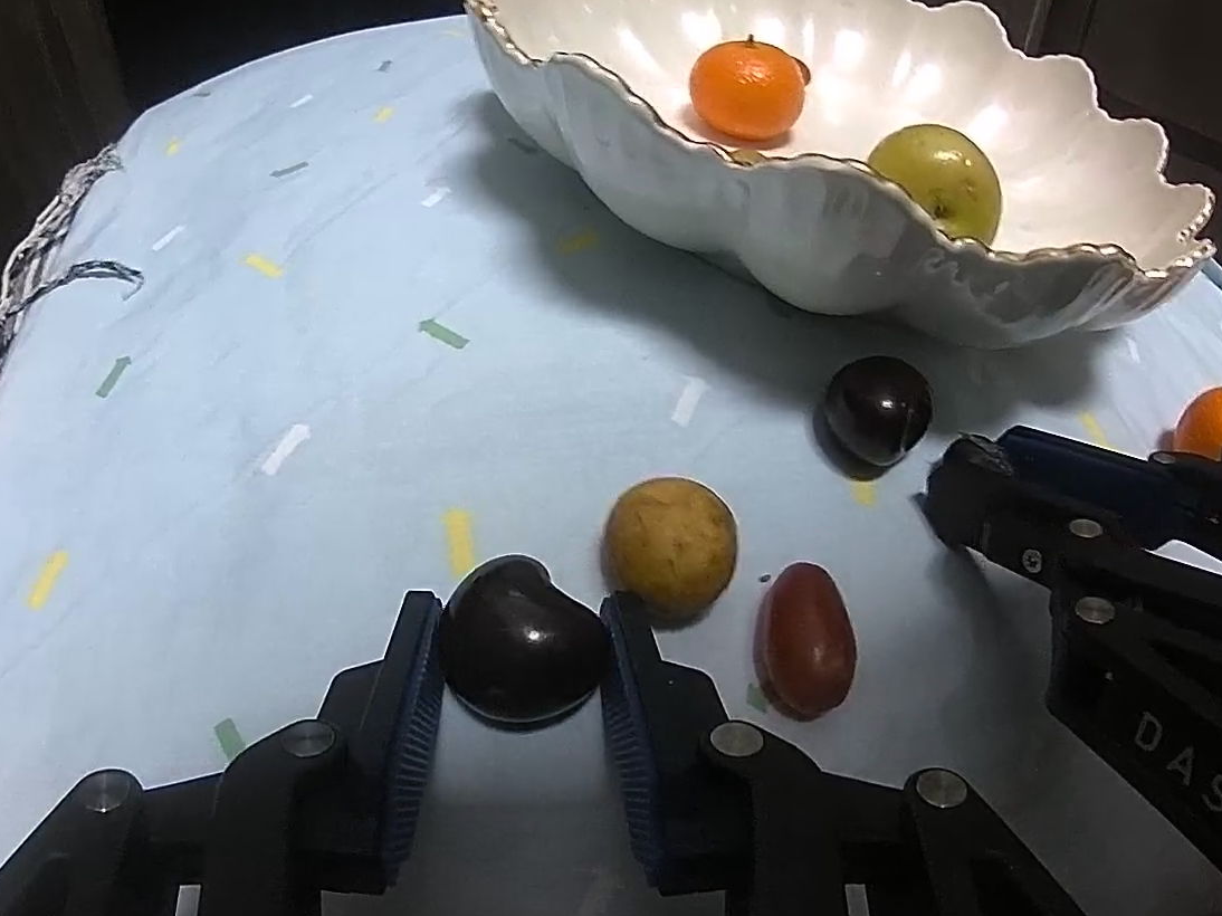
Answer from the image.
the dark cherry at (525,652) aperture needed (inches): 1.1
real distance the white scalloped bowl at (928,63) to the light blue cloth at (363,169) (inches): 10.9
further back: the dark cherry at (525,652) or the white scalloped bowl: white scalloped bowl
